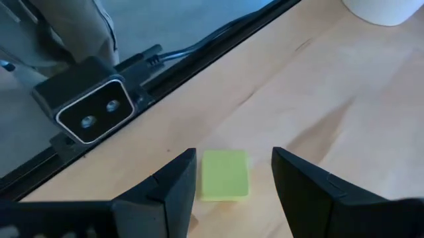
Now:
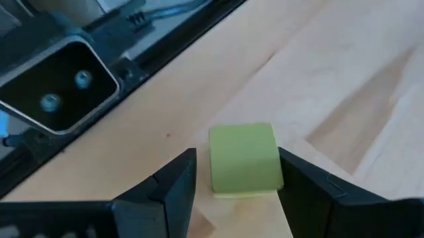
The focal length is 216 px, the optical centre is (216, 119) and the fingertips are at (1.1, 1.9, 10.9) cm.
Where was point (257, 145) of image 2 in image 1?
[233, 166]
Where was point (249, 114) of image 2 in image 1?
[230, 139]
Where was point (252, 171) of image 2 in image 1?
[230, 183]
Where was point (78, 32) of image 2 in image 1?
[116, 74]
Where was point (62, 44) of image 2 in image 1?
[105, 83]
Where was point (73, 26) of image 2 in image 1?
[113, 70]
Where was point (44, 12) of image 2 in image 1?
[90, 60]
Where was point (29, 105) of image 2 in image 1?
[74, 123]
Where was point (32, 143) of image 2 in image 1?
[61, 148]
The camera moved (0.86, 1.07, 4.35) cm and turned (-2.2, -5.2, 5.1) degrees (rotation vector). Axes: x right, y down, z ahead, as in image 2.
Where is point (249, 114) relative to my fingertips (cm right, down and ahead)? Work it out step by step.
Match in image 1: (230, 139)
Lens distortion: small, but the point shifts too little to triangulate reliably
Depth ≈ 13.7 cm
Right of the camera = (x - centre x) · depth / focal length = (249 - 216) · 13.7 / 216 = 2.1 cm
Down from the camera = (y - centre y) · depth / focal length = (114 - 119) · 13.7 / 216 = -0.3 cm
From the fingertips = (right, down, depth) - fingertips = (2.1, -0.3, 13.7) - (1.1, 1.9, 10.9) = (1.0, -2.2, 2.8) cm
Between the fingers? no
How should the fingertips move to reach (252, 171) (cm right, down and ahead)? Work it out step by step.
Match in image 1: (230, 183)
Lens distortion: small
With the camera's turn undone = (230, 183) rotated by (2.2, 5.2, -5.1) degrees = (255, 172)
Parallax in x = 255 - 252 = 3 px, too small to triangulate
Depth ≈ 9.2 cm
Right of the camera = (x - centre x) · depth / focal length = (252 - 216) · 9.2 / 216 = 1.5 cm
Down from the camera = (y - centre y) · depth / focal length = (171 - 119) · 9.2 / 216 = 2.2 cm
From the fingertips = (right, down, depth) - fingertips = (1.5, 2.2, 9.2) - (1.1, 1.9, 10.9) = (0.4, 0.3, -1.7) cm
Between the fingers? yes
